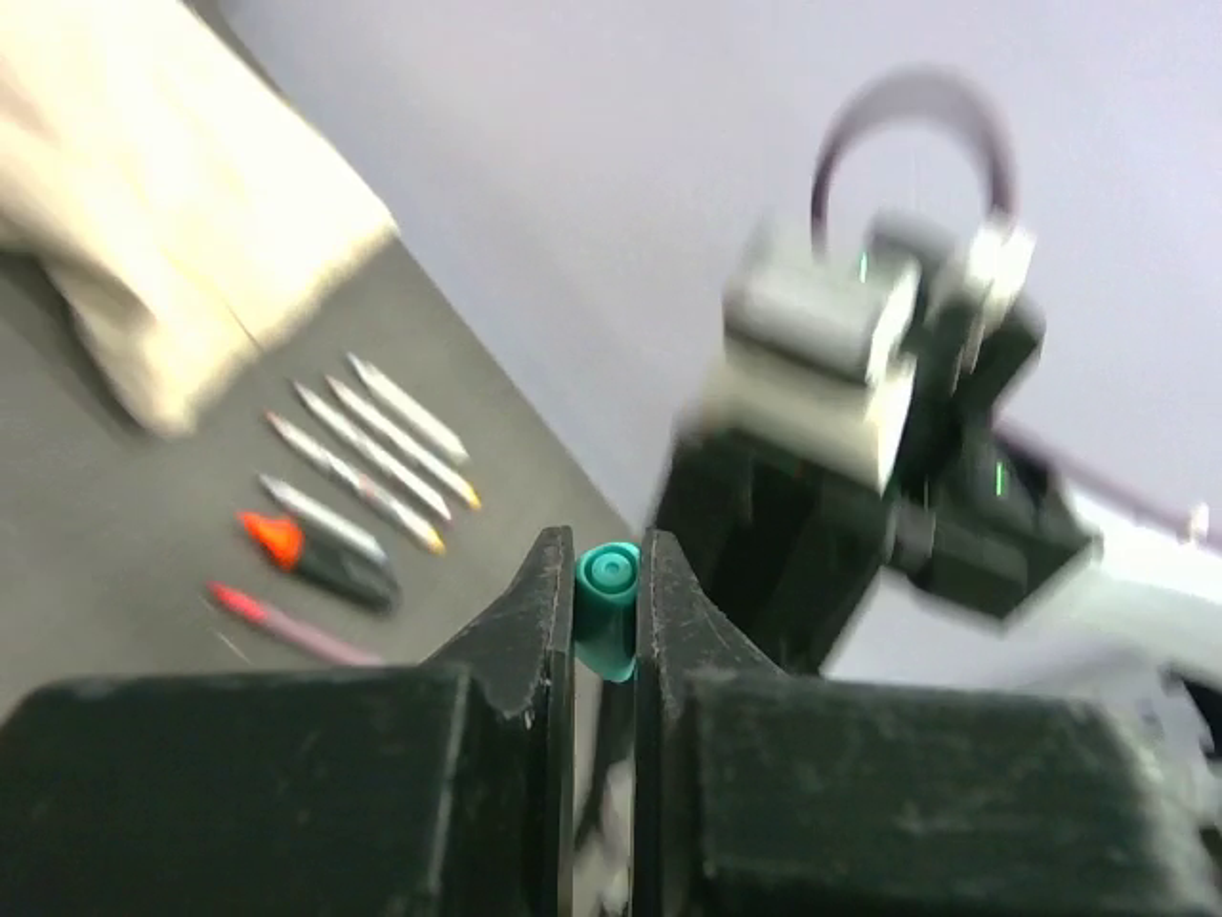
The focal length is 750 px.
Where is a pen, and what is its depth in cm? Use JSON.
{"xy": [384, 390], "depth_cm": 53.4}
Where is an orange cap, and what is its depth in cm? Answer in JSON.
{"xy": [277, 535], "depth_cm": 39.9}
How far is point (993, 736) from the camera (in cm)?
3.3
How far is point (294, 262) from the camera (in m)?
0.480
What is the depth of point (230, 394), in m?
0.437
